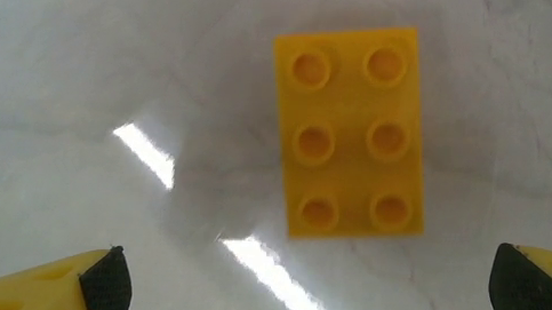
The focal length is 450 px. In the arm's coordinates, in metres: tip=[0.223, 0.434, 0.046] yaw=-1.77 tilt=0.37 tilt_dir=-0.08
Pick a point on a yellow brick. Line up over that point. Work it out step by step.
Yellow brick: pixel (349, 133)
Going straight down, the gripper lands at: (311, 247)
Error right in the picture ≈ 0.009 m
Error up in the picture ≈ 0.027 m
Picture right, in the arm's axes = (cos(yaw), sin(yaw)) = (cos(-1.77), sin(-1.77)) = (-0.198, -0.980)
Picture up, in the arm's axes = (-sin(yaw), cos(yaw)) = (0.980, -0.198)
Move = error right · picture right + error up · picture up = 0.009 · (-0.198, -0.980) + 0.027 · (0.980, -0.198) = (0.025, -0.014) m
Goal = tip + move = (0.223, 0.434) + (0.025, -0.014) = (0.248, 0.420) m
Length of the move = √(0.025² + (-0.014)²) = 0.029 m
Lined up already (within 0.02 m)? 0.029 ≥ 0.02, so no
